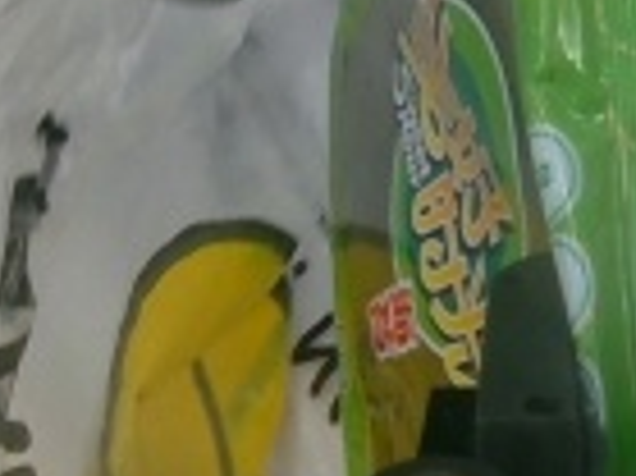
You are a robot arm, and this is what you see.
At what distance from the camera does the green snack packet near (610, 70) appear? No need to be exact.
Estimated at 0.08 metres.
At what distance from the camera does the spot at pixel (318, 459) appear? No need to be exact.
Estimated at 0.22 metres.
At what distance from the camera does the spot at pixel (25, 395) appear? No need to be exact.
Estimated at 0.20 metres.
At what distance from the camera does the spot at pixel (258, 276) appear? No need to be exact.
Estimated at 0.21 metres.
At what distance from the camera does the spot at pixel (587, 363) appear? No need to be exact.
Estimated at 0.08 metres.
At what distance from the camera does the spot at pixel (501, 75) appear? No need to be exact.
Estimated at 0.10 metres.
